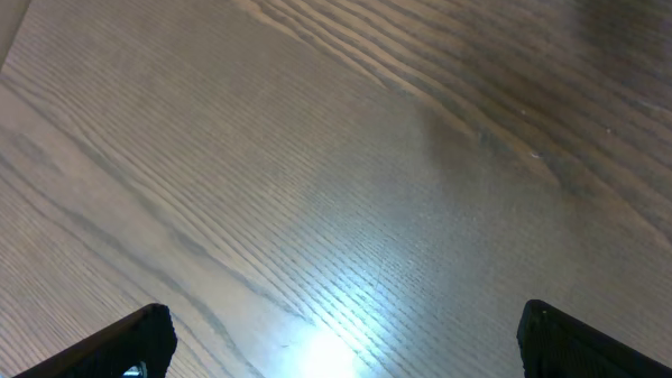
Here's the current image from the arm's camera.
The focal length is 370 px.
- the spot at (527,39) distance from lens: 9.6 inches
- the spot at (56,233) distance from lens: 14.3 inches
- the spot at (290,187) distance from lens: 11.5 inches
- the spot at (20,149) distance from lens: 15.0 inches
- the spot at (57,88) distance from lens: 14.5 inches
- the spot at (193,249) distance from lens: 12.4 inches
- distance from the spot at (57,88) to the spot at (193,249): 8.9 inches
